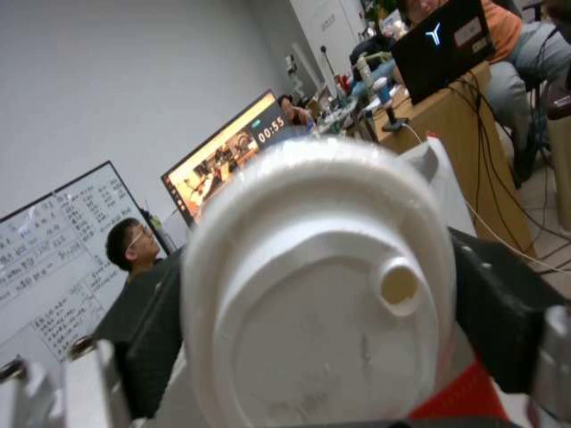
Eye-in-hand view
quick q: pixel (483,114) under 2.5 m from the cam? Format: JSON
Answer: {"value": true}
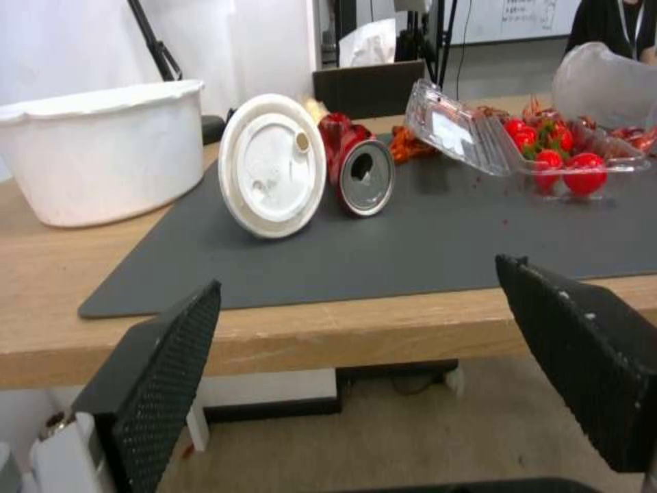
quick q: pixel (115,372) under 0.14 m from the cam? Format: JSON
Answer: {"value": true}
